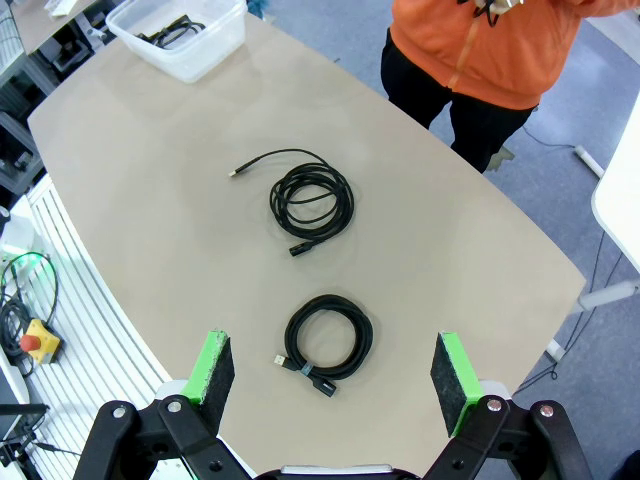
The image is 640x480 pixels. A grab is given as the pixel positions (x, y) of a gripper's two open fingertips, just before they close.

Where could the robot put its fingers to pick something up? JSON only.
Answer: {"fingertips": [[341, 349], [371, 365]]}

